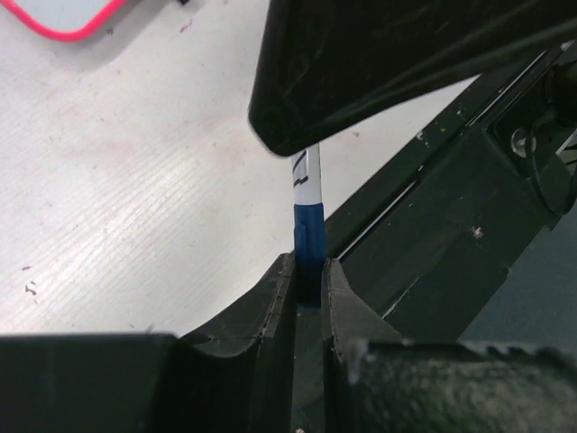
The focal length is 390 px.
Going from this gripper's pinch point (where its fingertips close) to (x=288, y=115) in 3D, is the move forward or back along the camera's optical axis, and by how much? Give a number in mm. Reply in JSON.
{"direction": "back", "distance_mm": 70}

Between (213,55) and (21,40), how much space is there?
0.135m

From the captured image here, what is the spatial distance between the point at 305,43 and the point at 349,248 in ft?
0.921

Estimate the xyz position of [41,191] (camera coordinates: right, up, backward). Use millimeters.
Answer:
(-177, 18, -296)

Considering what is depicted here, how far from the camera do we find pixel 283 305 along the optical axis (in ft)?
0.314

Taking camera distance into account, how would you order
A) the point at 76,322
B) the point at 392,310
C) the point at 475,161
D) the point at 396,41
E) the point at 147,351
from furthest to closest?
the point at 475,161, the point at 392,310, the point at 76,322, the point at 396,41, the point at 147,351

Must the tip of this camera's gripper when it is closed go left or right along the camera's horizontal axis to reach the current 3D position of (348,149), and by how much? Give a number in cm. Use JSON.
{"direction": "right", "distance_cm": 4.6}

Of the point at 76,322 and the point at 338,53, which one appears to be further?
the point at 76,322

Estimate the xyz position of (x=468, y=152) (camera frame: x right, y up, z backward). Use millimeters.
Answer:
(177, 62, -368)

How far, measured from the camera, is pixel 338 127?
80mm

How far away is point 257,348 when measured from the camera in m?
0.066

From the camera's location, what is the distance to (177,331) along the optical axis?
0.309 metres

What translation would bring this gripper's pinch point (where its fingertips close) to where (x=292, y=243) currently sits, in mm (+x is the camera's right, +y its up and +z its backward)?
(-4, -4, -181)

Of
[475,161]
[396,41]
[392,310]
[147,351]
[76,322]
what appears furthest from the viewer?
[475,161]

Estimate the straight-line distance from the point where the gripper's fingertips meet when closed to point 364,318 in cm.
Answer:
6.6

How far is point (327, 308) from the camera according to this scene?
0.307 feet

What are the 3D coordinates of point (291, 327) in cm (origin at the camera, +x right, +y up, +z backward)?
(0.1, -2.8, -9.9)

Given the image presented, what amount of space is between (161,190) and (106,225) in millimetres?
47

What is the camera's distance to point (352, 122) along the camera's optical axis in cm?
7.9

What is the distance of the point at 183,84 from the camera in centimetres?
32.0

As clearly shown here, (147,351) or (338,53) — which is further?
(338,53)

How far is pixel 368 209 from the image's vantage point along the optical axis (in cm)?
34.6

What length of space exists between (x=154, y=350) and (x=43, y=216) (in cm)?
30.9

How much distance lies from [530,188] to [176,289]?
1.151 feet

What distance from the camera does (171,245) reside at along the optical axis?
311 millimetres

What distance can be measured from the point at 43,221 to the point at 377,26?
0.982 feet
